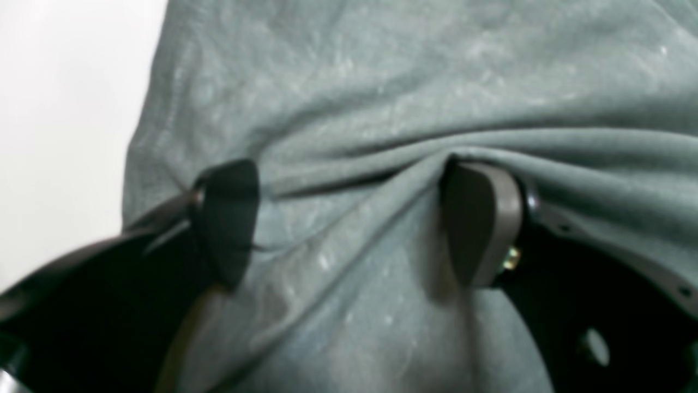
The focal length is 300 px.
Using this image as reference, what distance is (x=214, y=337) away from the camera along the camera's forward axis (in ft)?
0.293

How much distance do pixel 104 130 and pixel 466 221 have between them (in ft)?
0.396

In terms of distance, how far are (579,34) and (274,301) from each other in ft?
0.420

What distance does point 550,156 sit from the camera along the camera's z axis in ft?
0.304

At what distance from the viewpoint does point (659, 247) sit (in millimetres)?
94

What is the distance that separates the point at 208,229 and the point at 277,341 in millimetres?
41

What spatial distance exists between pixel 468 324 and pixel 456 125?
6.2cm

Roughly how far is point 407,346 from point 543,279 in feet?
0.150

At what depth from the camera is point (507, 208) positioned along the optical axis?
0.066 m

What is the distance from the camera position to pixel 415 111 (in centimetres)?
9.4

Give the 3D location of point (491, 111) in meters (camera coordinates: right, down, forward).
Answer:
(0.043, -0.028, 0.092)

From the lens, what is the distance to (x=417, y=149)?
92 millimetres

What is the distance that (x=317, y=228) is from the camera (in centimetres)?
9.3

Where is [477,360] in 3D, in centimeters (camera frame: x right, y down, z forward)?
(3.8, 4.9, 9.1)

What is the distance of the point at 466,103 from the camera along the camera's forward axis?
93mm

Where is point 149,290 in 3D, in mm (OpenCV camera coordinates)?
(-44, 19, 62)

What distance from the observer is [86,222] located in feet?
0.338

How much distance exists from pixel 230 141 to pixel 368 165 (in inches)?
1.67
